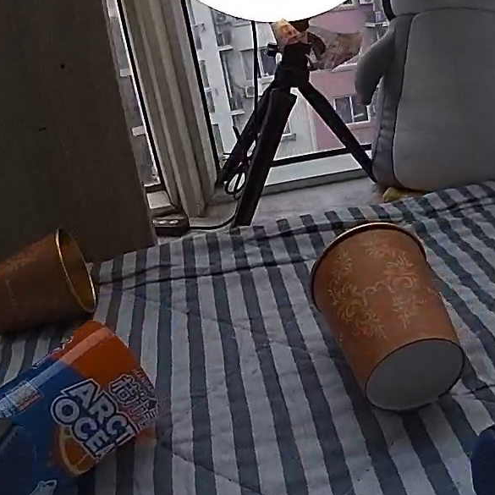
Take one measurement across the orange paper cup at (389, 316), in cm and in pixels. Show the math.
Physical size ≈ 5.7 cm
Endpoints: (336, 337), (440, 296)
Apparent size = √((440 - 336)² + (337 - 296)²) = 112 px
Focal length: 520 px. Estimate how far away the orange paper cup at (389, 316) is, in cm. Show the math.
Depth = focal length · physical size / apparent size = 520 · 5.7 / 112 = 26.5 cm
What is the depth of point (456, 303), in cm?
32.5
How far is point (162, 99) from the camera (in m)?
0.52
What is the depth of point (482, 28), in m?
0.44
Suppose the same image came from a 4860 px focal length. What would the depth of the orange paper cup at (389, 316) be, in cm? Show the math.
Depth = focal length · physical size / apparent size = 4860 · 5.7 / 112 = 247.3 cm
